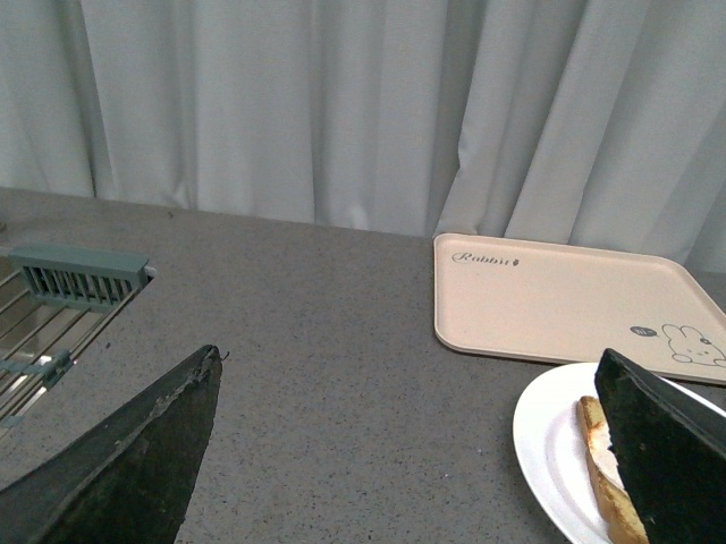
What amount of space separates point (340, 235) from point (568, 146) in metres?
0.351

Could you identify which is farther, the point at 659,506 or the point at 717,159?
the point at 717,159

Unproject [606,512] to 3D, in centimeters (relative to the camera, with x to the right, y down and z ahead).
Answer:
(18.8, 18.1, 34.6)

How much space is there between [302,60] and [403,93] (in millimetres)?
143

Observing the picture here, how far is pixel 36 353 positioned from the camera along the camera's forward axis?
0.527 meters

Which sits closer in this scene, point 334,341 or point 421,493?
point 421,493

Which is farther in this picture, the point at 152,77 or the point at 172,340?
the point at 152,77

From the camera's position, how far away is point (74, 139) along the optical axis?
0.731 m

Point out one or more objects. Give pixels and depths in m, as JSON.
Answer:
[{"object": "plate", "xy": [555, 435], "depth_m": 0.403}, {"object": "metal rack", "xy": [51, 312], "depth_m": 0.607}]

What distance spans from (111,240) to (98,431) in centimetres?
68.8

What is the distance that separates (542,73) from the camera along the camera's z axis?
578 mm

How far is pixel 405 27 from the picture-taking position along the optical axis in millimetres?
559

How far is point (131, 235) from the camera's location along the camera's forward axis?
68.3cm

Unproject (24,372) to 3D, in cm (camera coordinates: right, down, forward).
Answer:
(-36.3, 10.1, 48.1)

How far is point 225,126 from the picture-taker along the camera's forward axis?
2.206 feet

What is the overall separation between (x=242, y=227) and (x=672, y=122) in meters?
0.620

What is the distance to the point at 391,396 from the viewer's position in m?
0.445

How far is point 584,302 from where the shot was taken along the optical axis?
60.2 cm
